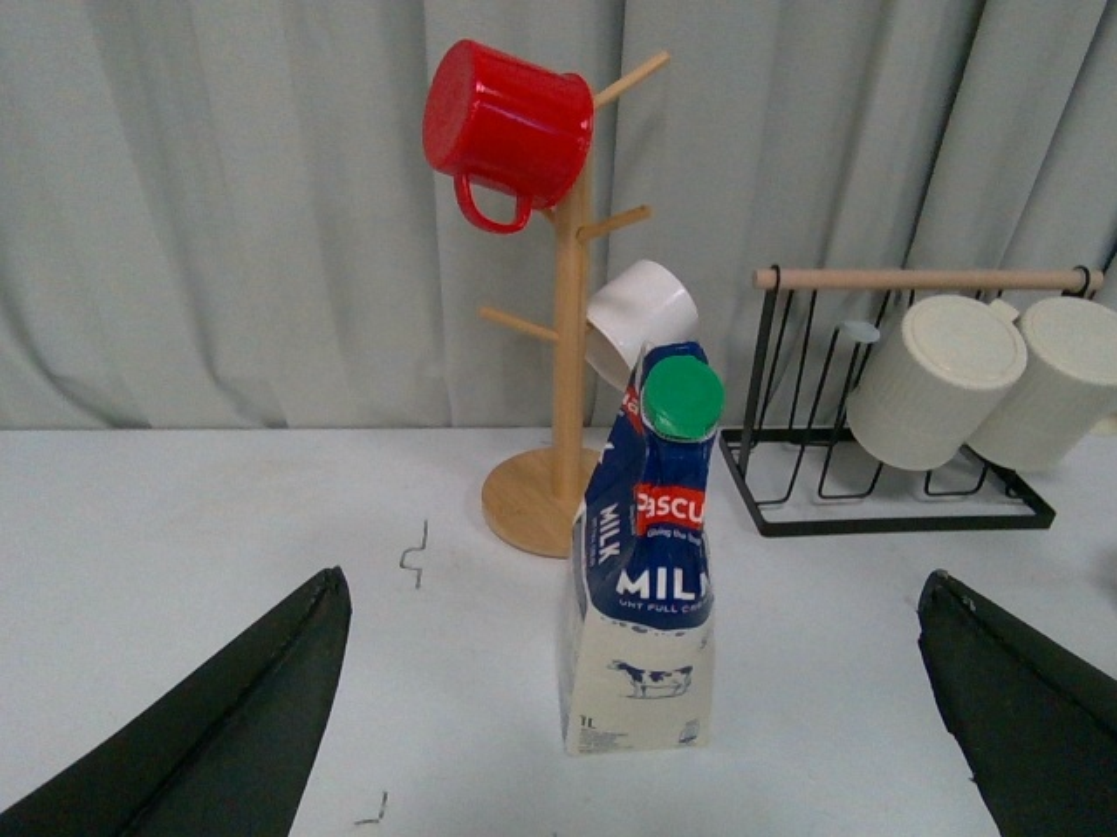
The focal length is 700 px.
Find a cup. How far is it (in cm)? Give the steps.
Pixel: (507, 121)
Opposite edges: (424, 118), (580, 168)
Span in the image = √((580 - 424)² + (168 - 118)²) = 164 px
Actual span ≈ 8.8 cm
Depth = focal length × actual span / span in the image = 700 × 8.8 / 164 = 37.6 cm
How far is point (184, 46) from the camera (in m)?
0.43
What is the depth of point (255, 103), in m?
0.44
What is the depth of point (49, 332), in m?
0.55
